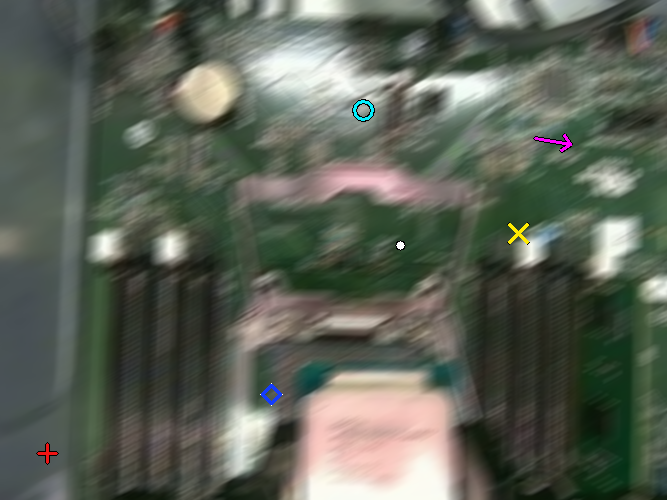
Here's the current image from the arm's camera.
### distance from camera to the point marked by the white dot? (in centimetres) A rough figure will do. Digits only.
19

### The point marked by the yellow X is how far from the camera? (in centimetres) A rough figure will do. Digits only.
19

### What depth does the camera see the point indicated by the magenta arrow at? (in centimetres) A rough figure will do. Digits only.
19

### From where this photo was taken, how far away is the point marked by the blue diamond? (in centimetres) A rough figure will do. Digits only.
19

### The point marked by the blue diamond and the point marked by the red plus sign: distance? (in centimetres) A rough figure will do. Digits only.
7

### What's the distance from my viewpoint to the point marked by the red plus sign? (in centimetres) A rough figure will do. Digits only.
17

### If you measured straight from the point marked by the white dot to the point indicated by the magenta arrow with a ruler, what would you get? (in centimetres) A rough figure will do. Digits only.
7

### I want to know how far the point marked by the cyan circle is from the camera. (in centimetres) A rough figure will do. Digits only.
19

